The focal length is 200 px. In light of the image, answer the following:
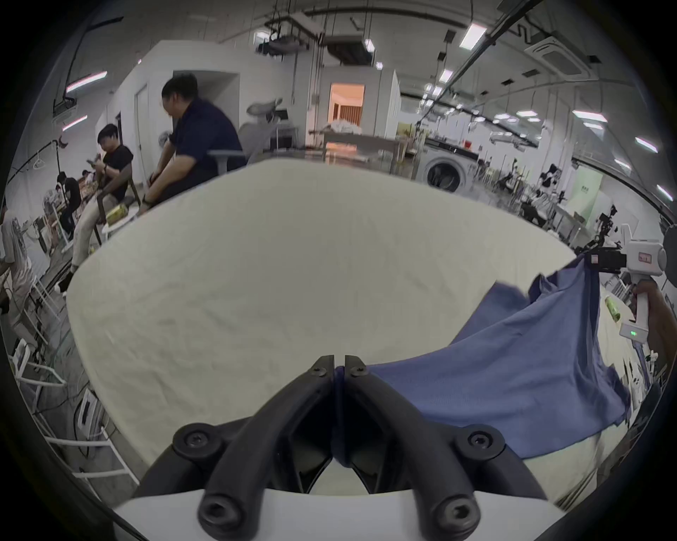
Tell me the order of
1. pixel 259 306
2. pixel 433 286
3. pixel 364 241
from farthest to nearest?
pixel 364 241 → pixel 433 286 → pixel 259 306

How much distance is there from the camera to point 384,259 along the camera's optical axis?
34.7 cm

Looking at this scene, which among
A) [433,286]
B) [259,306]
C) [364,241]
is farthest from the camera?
[364,241]

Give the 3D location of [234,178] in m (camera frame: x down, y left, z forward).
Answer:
(-0.369, 0.413, 0.668)

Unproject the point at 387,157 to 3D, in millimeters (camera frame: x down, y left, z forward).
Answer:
(-3450, -1482, 5351)

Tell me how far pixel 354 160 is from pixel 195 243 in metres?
5.17

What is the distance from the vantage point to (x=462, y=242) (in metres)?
0.44

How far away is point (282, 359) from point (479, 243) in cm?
53.1

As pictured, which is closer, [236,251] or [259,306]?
[259,306]

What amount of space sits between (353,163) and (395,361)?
5103 mm

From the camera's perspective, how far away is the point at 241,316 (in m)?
0.23

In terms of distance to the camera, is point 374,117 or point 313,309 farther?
point 374,117

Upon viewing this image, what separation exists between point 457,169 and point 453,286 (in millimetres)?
1923

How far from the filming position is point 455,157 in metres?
1.51

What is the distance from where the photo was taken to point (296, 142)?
5.43 meters

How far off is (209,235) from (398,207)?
1.638ft

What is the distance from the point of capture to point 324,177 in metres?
0.73

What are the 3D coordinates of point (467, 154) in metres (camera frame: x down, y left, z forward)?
(-1.130, -1.241, 1.456)

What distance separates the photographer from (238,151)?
0.96m

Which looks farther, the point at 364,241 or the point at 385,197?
the point at 385,197

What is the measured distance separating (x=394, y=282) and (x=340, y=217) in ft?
0.73

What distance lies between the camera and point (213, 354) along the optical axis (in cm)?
18.1

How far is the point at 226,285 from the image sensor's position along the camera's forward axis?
26.1 cm
